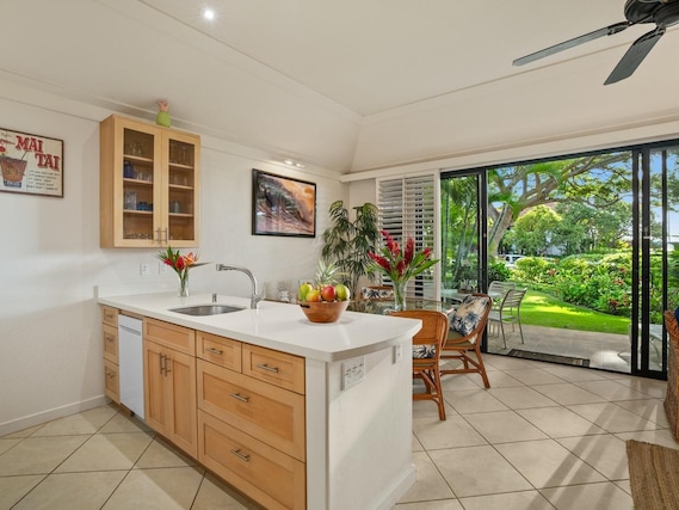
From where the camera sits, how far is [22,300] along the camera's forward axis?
2.62m

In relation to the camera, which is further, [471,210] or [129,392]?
[471,210]

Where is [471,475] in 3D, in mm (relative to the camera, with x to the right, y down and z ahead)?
(768, 1278, 2093)

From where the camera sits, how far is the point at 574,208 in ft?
14.8

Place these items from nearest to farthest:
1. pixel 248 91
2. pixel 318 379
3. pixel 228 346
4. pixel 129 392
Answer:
pixel 318 379, pixel 228 346, pixel 129 392, pixel 248 91

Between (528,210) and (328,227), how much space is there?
2689mm

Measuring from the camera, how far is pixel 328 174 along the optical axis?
518 centimetres

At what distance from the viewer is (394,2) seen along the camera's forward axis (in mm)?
2450

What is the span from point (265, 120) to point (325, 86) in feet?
2.37

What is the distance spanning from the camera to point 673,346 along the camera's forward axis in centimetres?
253

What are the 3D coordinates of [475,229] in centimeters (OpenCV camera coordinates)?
(170, -31, 450)

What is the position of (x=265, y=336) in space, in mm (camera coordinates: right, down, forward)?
(-335, 368, 1644)

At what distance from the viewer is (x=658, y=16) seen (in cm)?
178

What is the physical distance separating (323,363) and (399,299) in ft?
5.51

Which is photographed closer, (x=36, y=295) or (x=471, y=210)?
(x=36, y=295)

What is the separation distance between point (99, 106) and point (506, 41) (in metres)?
3.32

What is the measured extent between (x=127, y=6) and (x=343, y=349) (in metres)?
2.66

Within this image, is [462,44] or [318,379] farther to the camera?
[462,44]

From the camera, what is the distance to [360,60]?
318 cm

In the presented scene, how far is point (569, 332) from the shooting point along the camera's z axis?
198 inches

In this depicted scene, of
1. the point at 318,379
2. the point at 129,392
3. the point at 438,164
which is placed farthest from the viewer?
the point at 438,164

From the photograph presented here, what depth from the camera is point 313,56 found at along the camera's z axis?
3.12 metres

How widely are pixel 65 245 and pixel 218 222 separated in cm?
135
